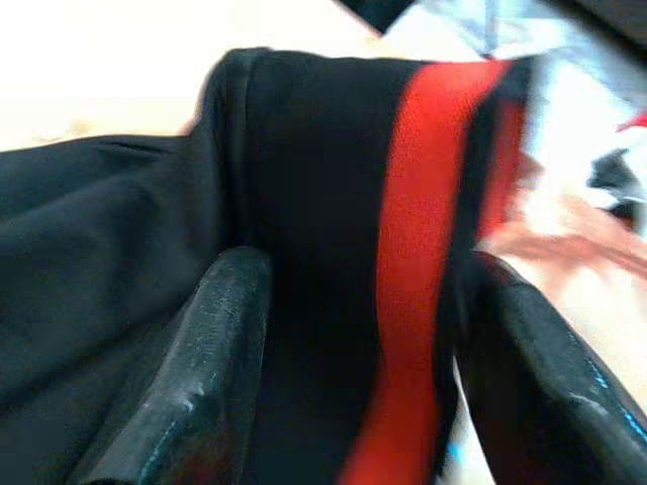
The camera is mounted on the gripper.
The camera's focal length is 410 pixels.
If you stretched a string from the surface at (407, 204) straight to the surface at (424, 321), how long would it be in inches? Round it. ~1 inch
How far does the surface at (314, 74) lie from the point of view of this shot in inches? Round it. It's roughly 4 inches from the lens.
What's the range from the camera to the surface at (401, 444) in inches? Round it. Estimated at 4 inches.
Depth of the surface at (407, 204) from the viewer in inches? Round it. The camera is 3 inches from the surface at (407, 204).
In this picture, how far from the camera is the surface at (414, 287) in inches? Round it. I'd estimate 3 inches.
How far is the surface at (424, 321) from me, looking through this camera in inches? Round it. 3 inches from the camera.
